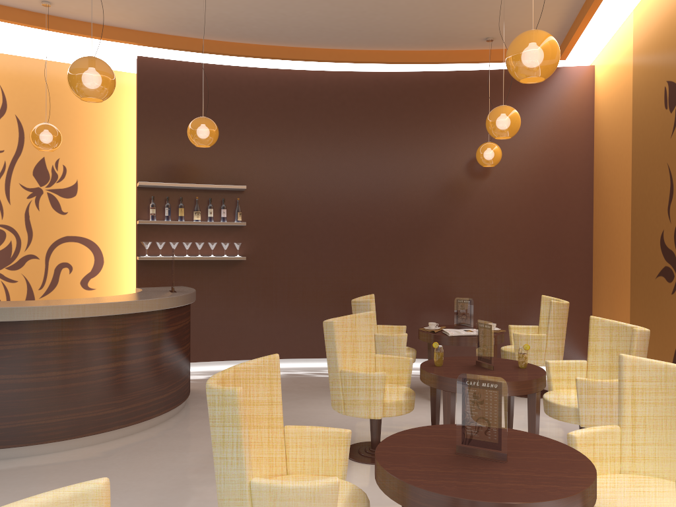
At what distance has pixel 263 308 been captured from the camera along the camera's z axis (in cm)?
744

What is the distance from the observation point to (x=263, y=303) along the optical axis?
7.44 meters

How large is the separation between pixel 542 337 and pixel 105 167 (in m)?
5.63

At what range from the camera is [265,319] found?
24.4 ft

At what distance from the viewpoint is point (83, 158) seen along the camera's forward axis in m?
7.37

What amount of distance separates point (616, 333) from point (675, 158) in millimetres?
1507

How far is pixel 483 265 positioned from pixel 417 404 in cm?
243

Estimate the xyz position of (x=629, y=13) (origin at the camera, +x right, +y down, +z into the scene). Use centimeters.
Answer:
(290, -239, 583)

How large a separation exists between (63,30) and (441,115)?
4.51 metres

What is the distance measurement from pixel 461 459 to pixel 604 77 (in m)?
5.87

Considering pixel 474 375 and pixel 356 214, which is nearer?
pixel 474 375

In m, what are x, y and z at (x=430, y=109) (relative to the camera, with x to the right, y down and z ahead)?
(1.18, -1.85, 7.51)

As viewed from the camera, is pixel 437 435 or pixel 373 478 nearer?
pixel 437 435

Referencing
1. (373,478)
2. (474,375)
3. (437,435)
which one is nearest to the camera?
(474,375)

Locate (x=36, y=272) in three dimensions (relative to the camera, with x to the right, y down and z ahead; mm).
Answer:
(-3664, 237, 7117)

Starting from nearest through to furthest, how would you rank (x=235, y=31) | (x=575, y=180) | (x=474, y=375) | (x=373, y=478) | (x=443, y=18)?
1. (x=474, y=375)
2. (x=373, y=478)
3. (x=443, y=18)
4. (x=235, y=31)
5. (x=575, y=180)

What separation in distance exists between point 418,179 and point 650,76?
296 centimetres

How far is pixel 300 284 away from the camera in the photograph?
7512 millimetres

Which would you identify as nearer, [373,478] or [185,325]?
[373,478]

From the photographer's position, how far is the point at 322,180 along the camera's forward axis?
24.7ft

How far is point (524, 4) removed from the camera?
5.91 m

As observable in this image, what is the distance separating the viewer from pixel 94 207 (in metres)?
7.44

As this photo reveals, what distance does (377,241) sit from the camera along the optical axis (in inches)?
298
